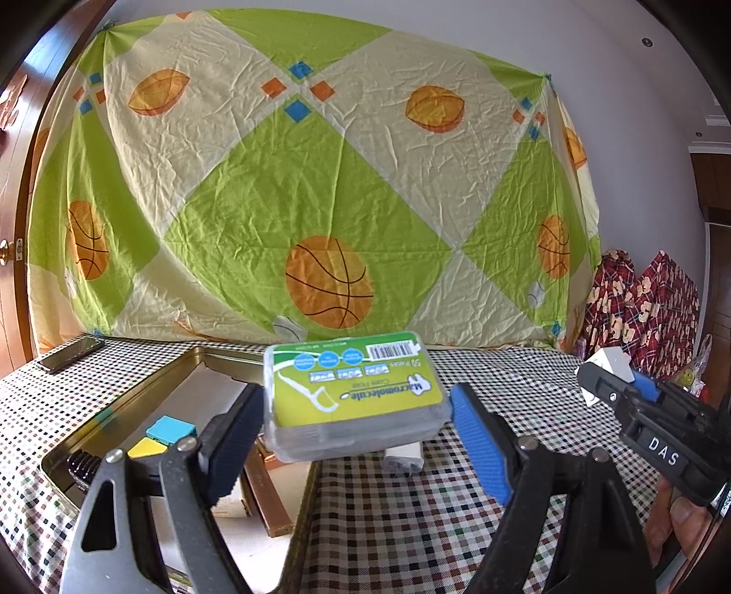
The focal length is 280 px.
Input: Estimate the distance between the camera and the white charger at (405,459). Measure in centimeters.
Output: 22.4
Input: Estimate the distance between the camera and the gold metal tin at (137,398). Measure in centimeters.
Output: 21.3
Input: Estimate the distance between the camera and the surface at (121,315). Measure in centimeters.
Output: 39.9
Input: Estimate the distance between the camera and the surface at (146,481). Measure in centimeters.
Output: 5.5
